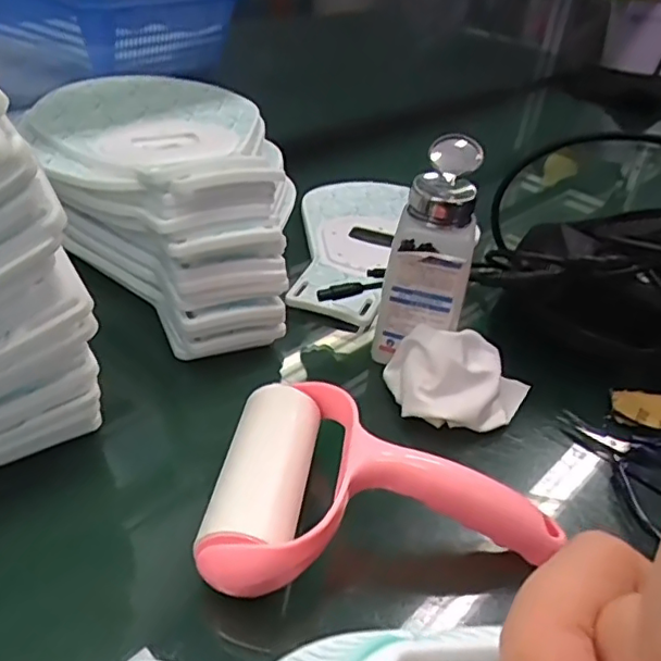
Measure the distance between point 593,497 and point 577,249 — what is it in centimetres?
19.2

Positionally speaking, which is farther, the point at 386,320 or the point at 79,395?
the point at 386,320

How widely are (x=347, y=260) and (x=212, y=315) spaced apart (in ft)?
0.553

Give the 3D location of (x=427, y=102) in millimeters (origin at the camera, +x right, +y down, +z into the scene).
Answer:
(214, -501, 1379)

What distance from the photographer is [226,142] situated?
1.553 ft

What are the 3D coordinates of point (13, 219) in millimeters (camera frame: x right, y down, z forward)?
(-121, -43, 240)

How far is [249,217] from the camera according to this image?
14.65 inches

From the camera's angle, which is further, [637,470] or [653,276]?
[653,276]

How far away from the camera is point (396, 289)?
1.304 feet

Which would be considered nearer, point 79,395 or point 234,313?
point 79,395

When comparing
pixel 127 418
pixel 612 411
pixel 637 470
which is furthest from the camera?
pixel 127 418

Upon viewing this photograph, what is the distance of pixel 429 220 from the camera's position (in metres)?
0.374

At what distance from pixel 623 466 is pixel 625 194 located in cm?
110.8

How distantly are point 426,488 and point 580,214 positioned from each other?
126.6cm

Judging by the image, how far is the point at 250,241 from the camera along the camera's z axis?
14.90 inches

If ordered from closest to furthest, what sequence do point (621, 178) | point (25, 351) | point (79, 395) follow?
point (25, 351), point (79, 395), point (621, 178)

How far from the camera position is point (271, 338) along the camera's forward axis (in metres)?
0.432

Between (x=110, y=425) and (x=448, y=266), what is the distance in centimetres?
33.3

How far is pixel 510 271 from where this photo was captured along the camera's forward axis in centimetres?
43.5

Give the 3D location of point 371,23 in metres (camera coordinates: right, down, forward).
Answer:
(0.080, -0.605, 1.233)

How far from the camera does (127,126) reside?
48.0 cm

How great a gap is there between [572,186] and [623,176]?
0.363 feet

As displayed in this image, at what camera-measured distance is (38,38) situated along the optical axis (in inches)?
31.33
